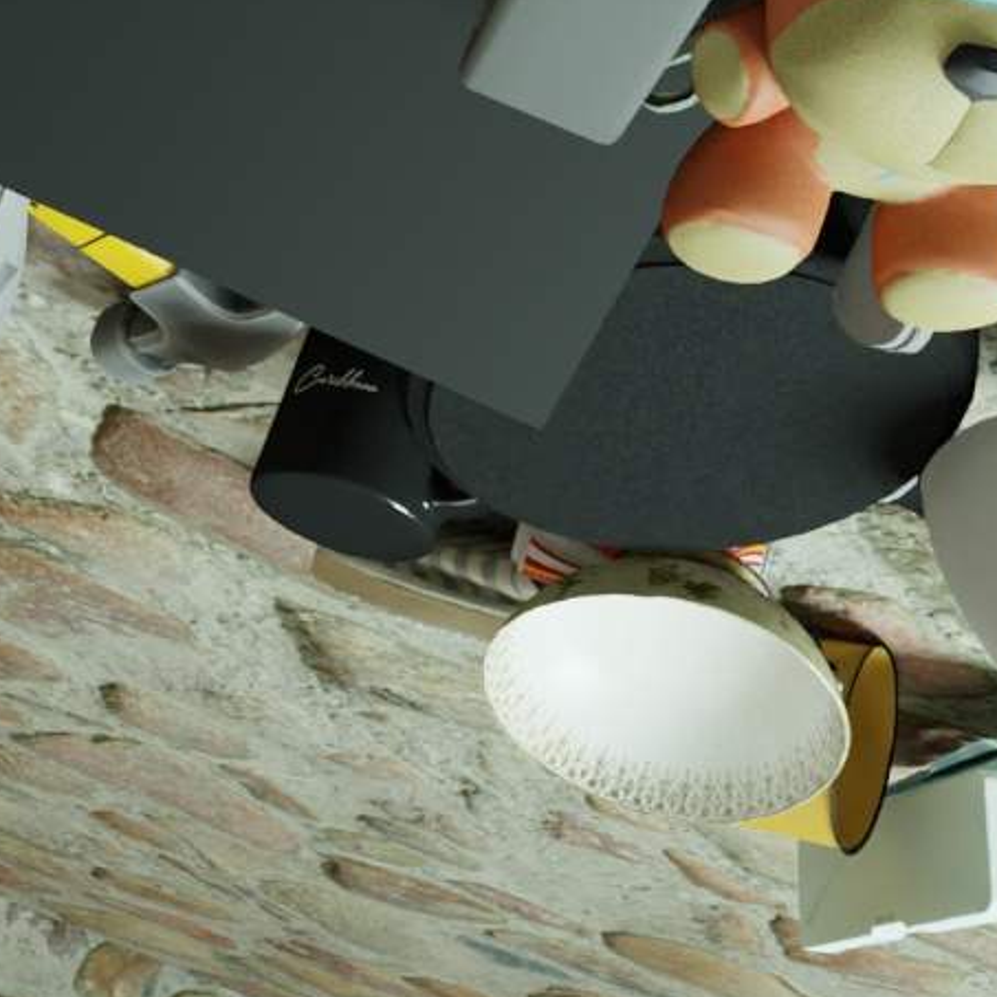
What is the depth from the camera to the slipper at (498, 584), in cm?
93.8
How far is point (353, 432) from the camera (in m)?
0.774
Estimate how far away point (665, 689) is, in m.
0.780
